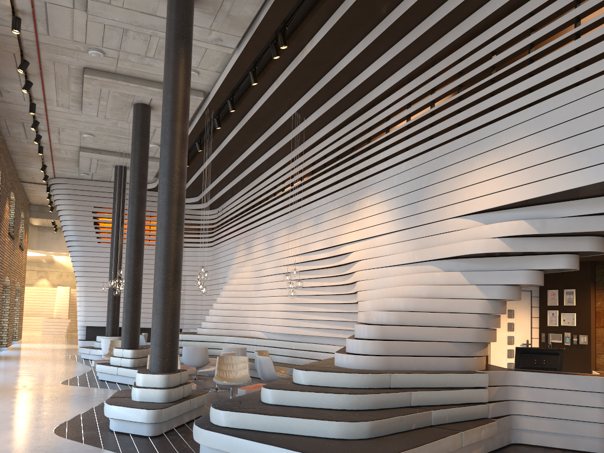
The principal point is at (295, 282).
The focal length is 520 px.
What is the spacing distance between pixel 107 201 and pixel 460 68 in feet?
49.1

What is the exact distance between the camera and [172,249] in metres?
7.00

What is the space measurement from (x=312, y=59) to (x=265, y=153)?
4.65 meters

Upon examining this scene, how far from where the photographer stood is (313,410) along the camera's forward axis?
5.35 m

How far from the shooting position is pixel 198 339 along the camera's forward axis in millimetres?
14301

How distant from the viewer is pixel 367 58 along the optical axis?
8.18 m

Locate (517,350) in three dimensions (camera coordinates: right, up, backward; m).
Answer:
(2.95, -0.90, -6.92)

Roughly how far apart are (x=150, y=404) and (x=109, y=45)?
252 inches

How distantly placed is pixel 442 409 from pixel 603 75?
12.2ft

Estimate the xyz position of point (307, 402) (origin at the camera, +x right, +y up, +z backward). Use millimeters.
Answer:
(116, -1262, -5476)

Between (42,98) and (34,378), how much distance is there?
6145 mm

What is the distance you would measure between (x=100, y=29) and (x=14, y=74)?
2948 millimetres

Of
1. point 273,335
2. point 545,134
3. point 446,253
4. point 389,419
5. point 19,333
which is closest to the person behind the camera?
point 389,419

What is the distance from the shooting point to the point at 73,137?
1405cm

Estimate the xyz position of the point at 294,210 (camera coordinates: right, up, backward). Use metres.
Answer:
(-0.05, 1.69, -12.19)

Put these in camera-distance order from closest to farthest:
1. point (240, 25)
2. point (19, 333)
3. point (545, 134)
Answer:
point (545, 134)
point (240, 25)
point (19, 333)

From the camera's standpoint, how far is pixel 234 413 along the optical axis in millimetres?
5200

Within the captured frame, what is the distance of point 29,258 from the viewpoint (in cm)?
3430

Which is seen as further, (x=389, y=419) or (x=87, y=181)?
(x=87, y=181)

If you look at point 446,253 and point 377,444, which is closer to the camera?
point 377,444

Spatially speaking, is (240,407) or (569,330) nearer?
(240,407)

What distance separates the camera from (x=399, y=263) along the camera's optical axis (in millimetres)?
7888

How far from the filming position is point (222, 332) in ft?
47.3
